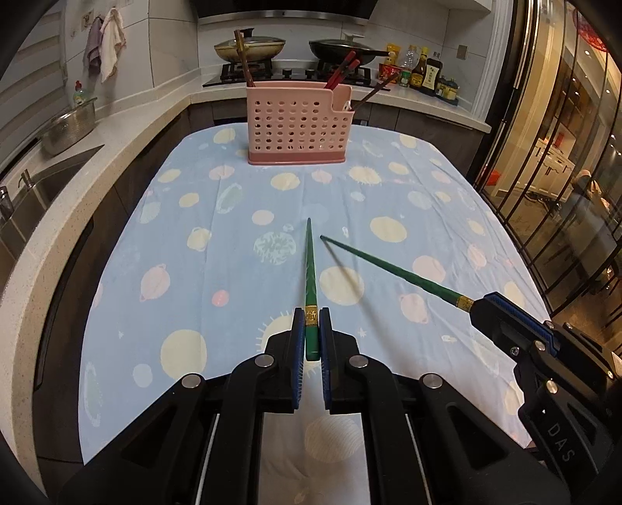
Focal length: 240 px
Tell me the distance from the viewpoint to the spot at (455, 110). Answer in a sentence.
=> The camera is separated from the spot at (455, 110) by 0.813 meters.
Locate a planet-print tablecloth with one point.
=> (194, 272)
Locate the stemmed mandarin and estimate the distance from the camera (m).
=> I don't see a stemmed mandarin.
